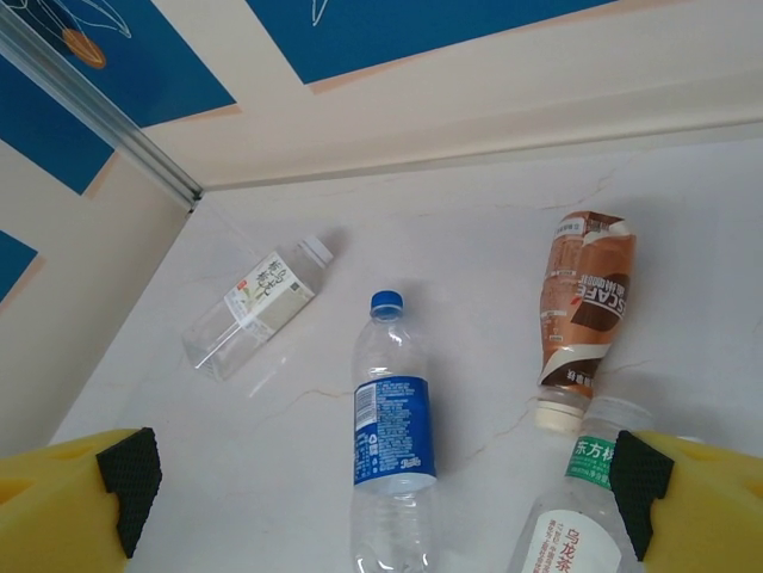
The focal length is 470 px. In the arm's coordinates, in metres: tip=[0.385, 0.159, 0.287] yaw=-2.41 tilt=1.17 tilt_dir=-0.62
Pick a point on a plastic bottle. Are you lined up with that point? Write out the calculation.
Plastic bottle: at (284, 281)
Where the gripper would land if lowered vertically: below the image
Error right in the image ≈ -0.233 m
Error up in the image ≈ 0.279 m
Image right, in the arm's axes = (cos(yaw), sin(yaw)) = (cos(-2.41), sin(-2.41)) = (-0.744, -0.668)
Image up, in the arm's axes = (-sin(yaw), cos(yaw)) = (0.668, -0.744)
Move = error right · image right + error up · image up = -0.233 · (-0.744, -0.668) + 0.279 · (0.668, -0.744) = (0.360, -0.052) m
Target = tip + move = (0.385, 0.159) + (0.360, -0.052) = (0.745, 0.107) m
Distance to move = √(0.360² + (-0.052)²) = 0.364 m
Lined up (within 0.02 m)? 0.364 ≥ 0.02, so no
